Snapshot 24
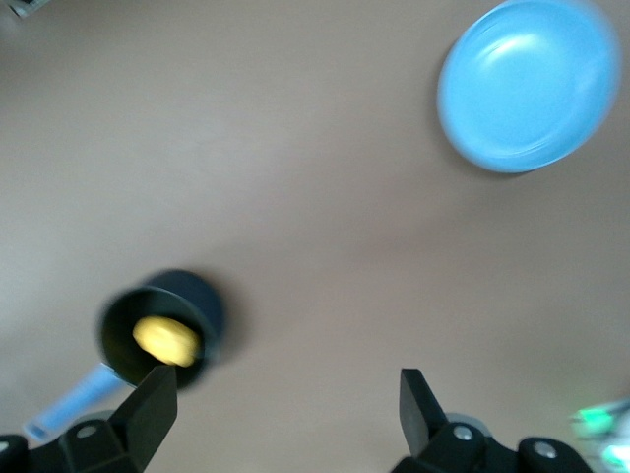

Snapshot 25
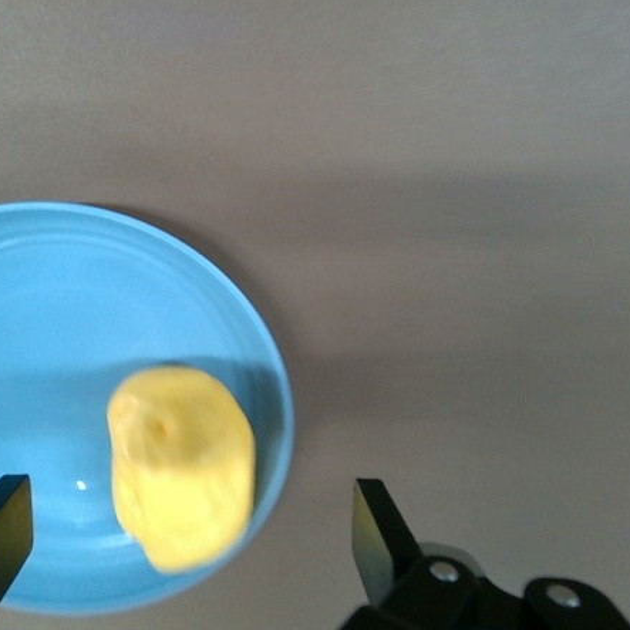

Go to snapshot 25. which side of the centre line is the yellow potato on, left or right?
left

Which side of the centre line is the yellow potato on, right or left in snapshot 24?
left

